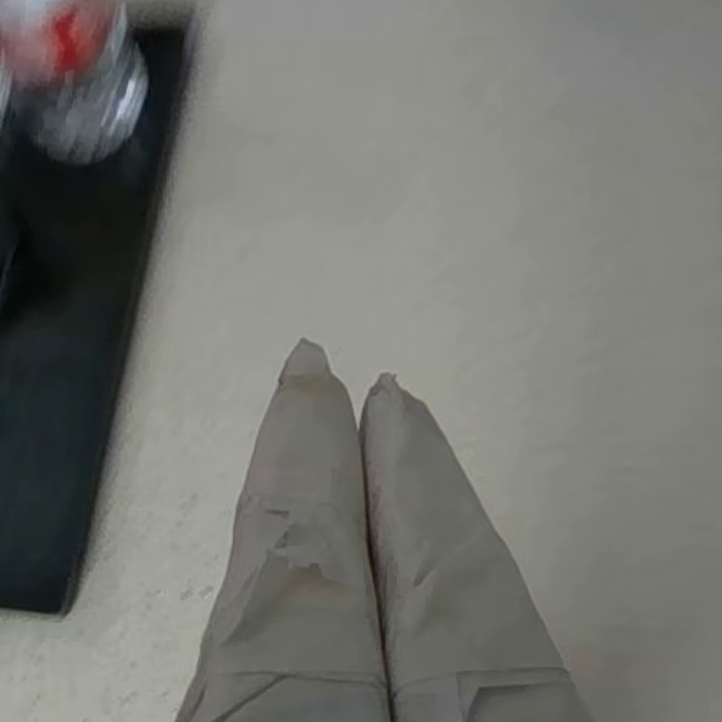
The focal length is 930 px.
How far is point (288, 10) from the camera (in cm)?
53.2
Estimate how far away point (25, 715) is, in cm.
40.8
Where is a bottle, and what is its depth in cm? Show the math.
Position in the image: (51, 7)
Edge pixels: (7, 66), (125, 15)
Apparent span = √((125 - 7)² + (66 - 15)²) = 129 px
True span ≈ 6.6 cm
Depth = focal length × true span / apparent span = 930 × 6.6 / 129 = 47.6 cm
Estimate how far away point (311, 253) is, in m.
0.469
